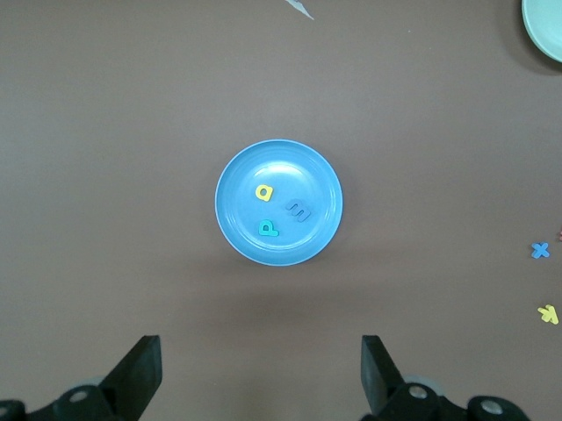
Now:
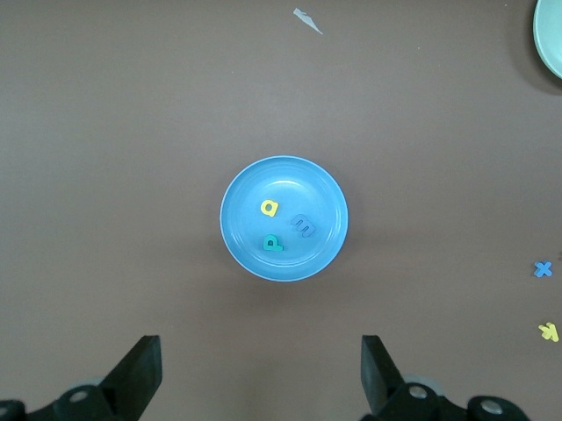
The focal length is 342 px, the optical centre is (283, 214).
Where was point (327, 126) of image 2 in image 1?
[320, 110]
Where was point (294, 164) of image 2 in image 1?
[288, 148]
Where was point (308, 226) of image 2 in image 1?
[303, 210]
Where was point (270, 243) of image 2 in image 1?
[265, 228]
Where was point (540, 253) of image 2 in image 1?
[537, 233]
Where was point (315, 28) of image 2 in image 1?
[307, 14]
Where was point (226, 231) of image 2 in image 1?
[222, 216]
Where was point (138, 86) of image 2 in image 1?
[132, 74]
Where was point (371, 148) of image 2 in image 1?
[364, 131]
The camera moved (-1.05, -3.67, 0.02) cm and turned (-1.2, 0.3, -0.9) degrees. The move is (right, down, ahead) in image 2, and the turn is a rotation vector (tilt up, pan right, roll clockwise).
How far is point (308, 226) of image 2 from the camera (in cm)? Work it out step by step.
Same point in image 1: (303, 210)
Lens distortion: small
Corrected for the turn = (303, 210) rotated by (1.2, -0.3, 0.9) degrees = (301, 203)
Disparity in y = 203 - 226 = -23 px
Pixels from centre = 203 - 214 = -11 px
Depth = (focal length × move down - pixels from centre × move ahead) / disparity = (342 × (-3.67) - (-11) × 0.02) / (-23) = (-1255.14 - (-0.22)) / (-23) = -1254.92 / (-23) = 54.6 cm
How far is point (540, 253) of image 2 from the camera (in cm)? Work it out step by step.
Same point in image 1: (537, 233)
Lens distortion: small
Corrected for the turn = (537, 233) rotated by (1.2, -0.3, 0.9) degrees = (534, 230)
Disparity in y = 230 - 253 = -23 px
Pixels from centre = 230 - 214 = 16 px
Depth = (focal length × move down - pixels from centre × move ahead) / disparity = (342 × (-3.67) - 16 × 0.02) / (-23) = (-1255.14 - 0.32) / (-23) = -1255.46 / (-23) = 54.6 cm
